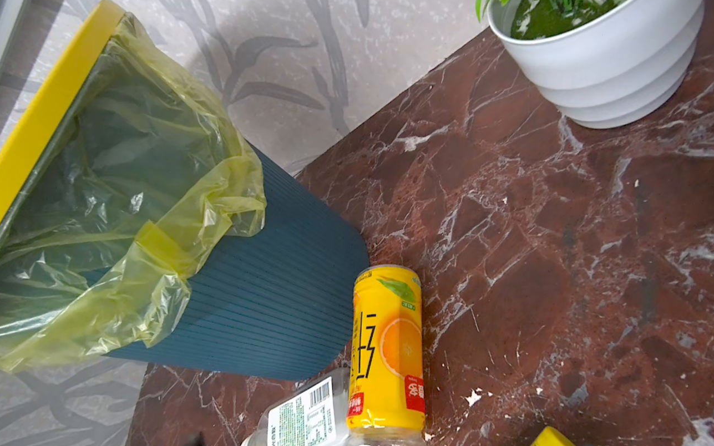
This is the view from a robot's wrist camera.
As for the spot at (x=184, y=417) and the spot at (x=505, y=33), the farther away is the spot at (x=184, y=417).
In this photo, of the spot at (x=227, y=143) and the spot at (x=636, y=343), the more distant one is the spot at (x=227, y=143).
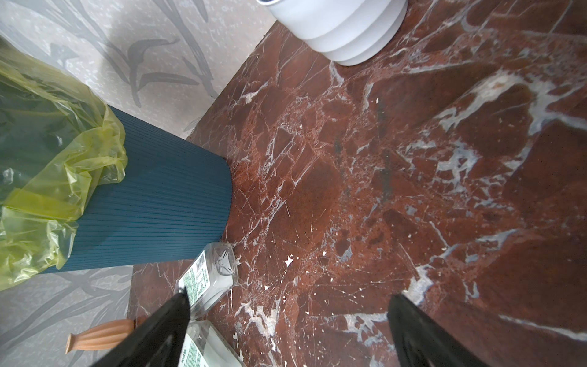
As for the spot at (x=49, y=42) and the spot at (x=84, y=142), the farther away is the spot at (x=49, y=42).
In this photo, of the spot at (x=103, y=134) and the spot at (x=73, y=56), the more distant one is the spot at (x=73, y=56).
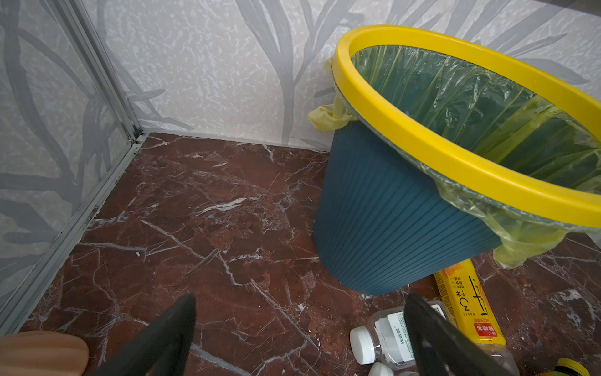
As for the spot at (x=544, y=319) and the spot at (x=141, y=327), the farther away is the spot at (x=544, y=319).
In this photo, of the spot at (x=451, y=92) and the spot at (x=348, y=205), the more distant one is the spot at (x=451, y=92).
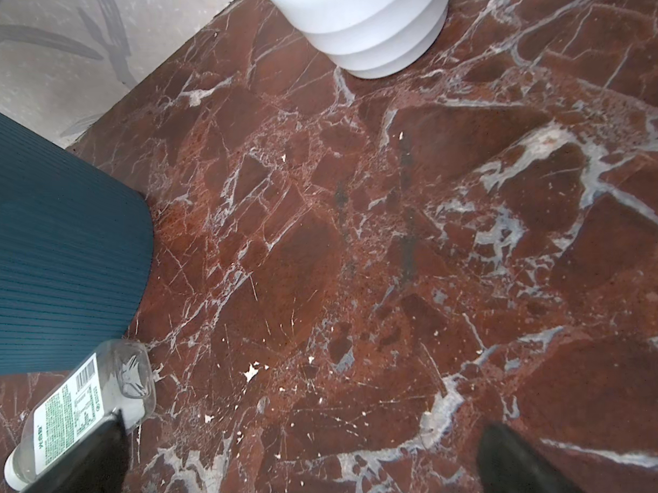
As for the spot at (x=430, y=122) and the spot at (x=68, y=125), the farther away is the spot at (x=68, y=125).
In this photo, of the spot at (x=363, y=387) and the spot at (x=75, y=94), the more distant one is the spot at (x=75, y=94).
